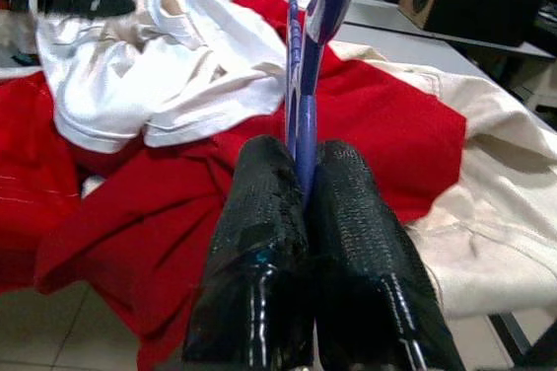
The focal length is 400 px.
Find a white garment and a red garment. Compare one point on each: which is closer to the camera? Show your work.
White garment: pixel (181, 69), depth ~ 29.7 cm
Red garment: pixel (137, 237), depth ~ 26.6 cm
Comparison: 26.6 < 29.7
Closer to the camera: red garment
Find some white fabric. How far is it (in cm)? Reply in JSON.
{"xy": [501, 245], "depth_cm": 31.0}
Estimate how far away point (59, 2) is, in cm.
28.6
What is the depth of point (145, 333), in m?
0.28
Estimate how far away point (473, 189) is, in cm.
38.7
